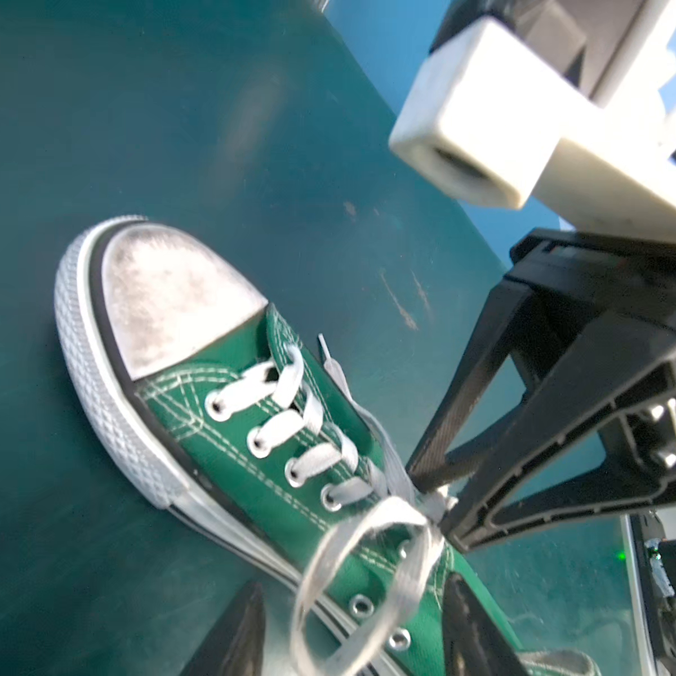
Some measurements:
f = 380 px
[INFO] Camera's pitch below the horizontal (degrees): 39°
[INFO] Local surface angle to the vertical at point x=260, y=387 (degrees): 88°
